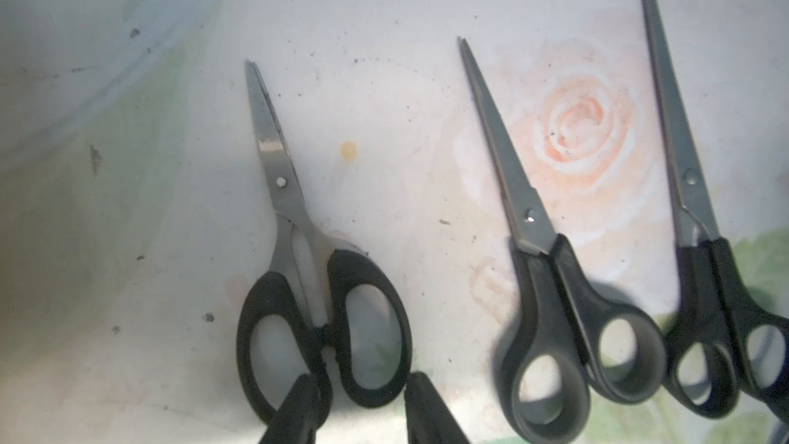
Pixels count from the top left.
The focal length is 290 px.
EE-frame vertical error the black-handled scissors at <566, 315> (centimeters; count down as positive) = -0.9
the black-handled scissors at <566, 315> forward separation from the jaw tips along the approach axis (centimeters) = 1.5
left or right from the fingertips to the black-handled scissors at <566, 315> = right
